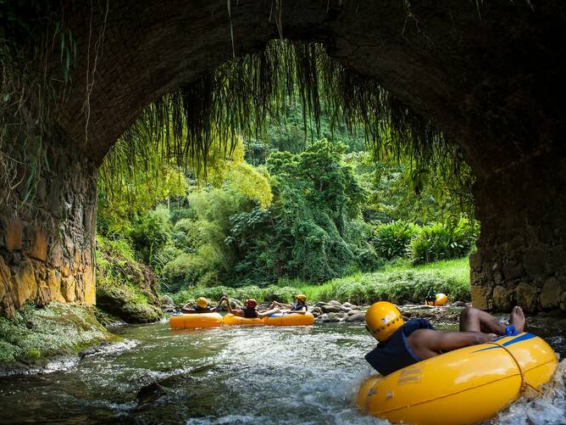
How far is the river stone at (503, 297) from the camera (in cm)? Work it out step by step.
Endpoints: (503, 286), (503, 312)
Physical size: about 35.9 cm
Size in pixels = 312 - 286 = 26 px
Focal length: about 460 px
Distance = focal length * physical size / size in pixels = 460 * 35.9 / 26 = 635.2 cm
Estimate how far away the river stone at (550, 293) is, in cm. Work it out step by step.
Endpoints: (551, 277), (551, 308)
Physical size: about 38.0 cm
Size in pixels = 308 - 277 = 31 px
Distance = focal length * physical size / size in pixels = 460 * 38.0 / 31 = 563.9 cm
